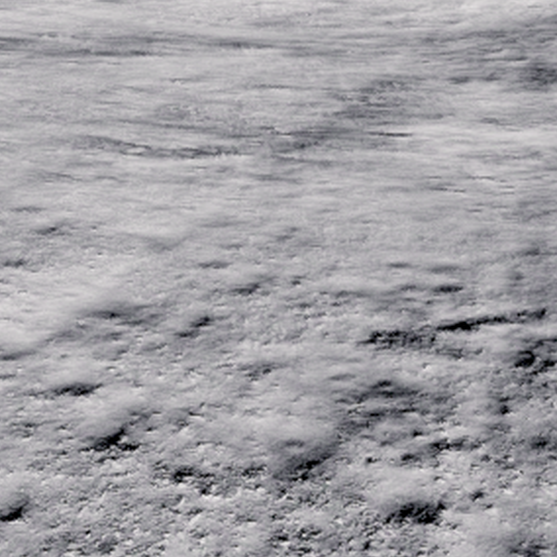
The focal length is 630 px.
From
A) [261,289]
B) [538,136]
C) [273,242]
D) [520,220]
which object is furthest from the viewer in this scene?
[538,136]

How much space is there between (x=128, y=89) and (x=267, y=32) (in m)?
27.0

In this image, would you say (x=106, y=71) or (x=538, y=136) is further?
(x=106, y=71)

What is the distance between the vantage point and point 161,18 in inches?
1851

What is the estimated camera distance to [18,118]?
1728cm

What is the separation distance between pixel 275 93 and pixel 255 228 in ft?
44.0

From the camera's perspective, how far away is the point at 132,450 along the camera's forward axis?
6.76 meters

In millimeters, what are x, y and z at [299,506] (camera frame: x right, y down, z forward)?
(166, 2276, 6351)

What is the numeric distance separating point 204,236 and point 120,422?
565 centimetres

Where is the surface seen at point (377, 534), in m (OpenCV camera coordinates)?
(0.90, 2.44, 6.18)

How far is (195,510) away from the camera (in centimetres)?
612

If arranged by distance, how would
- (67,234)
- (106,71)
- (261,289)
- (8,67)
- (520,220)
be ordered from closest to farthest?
1. (261,289)
2. (67,234)
3. (520,220)
4. (8,67)
5. (106,71)

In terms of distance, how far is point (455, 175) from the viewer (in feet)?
55.5

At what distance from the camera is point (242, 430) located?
727cm

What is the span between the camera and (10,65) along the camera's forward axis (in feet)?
76.9

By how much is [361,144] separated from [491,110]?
24.4ft

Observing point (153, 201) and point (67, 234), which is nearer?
point (67, 234)

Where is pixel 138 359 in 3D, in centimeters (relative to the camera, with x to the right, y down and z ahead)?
(-193, 110, 830)

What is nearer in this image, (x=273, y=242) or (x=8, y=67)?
(x=273, y=242)

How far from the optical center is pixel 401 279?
36.9ft

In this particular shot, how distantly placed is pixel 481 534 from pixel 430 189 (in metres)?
10.6

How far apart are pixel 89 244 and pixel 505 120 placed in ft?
54.7

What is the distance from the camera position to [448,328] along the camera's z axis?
9886 millimetres
